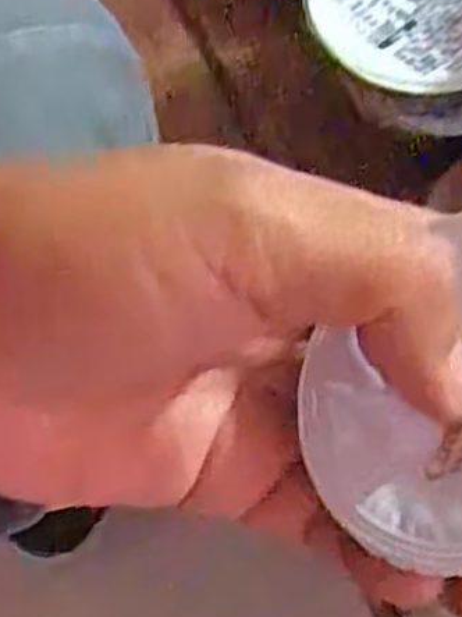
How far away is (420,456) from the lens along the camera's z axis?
19.1 cm

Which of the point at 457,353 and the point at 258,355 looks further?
the point at 258,355

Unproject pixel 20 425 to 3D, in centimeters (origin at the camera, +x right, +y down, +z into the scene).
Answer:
(-4.3, 2.4, 19.9)

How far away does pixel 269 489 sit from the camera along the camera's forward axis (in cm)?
22.1

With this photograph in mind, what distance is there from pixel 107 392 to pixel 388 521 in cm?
6.2

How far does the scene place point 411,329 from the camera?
17.1cm

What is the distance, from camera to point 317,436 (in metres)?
0.200

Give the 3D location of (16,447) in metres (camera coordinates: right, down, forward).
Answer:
(-0.044, 0.029, 0.200)

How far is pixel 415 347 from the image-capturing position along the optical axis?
0.173 m

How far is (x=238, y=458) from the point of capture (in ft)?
0.716

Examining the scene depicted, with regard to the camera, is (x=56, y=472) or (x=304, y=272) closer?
(x=304, y=272)

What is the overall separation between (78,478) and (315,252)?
79mm

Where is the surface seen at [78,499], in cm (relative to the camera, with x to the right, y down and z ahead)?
(-3.3, 4.1, 21.0)

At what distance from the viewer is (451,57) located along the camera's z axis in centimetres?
31.1

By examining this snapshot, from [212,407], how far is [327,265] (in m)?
0.061

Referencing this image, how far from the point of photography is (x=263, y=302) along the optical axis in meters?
0.173

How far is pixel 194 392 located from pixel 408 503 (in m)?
0.053

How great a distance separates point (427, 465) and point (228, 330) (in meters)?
0.047

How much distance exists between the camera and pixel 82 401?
19.9 cm

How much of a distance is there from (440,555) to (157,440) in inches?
2.52
